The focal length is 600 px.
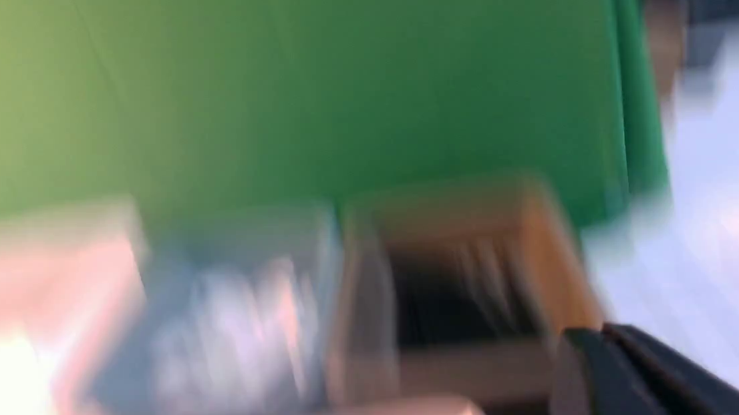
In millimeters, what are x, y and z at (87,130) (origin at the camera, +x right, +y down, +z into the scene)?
(-254, -70, 554)

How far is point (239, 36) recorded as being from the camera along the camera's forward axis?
501 mm

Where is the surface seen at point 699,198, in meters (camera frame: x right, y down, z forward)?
(0.311, -0.008, 0.570)

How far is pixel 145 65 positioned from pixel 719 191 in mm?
533

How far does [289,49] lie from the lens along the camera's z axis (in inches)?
19.91

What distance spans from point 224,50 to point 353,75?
10.9cm

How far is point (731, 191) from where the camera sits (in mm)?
570

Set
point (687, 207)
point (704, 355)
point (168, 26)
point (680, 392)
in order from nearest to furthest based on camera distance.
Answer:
point (680, 392) → point (704, 355) → point (168, 26) → point (687, 207)

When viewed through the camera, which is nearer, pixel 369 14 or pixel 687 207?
pixel 369 14

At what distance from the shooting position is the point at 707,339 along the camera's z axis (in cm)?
44.7

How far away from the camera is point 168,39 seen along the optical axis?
50.6 cm

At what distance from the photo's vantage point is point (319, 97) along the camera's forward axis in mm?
527

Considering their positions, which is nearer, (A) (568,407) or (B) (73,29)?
(A) (568,407)

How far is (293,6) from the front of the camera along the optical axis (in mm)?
486

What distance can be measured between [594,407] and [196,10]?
1.569 feet

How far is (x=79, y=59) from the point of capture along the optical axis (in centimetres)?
51.8

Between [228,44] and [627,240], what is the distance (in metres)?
0.389

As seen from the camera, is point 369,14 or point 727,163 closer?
point 369,14

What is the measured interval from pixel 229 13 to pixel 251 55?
0.119ft

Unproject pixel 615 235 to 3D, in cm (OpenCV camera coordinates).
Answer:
(22.5, 2.6, 55.5)

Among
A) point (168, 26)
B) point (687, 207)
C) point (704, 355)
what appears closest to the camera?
point (704, 355)

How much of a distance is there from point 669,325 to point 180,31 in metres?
0.453

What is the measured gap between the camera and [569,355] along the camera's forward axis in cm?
10.0
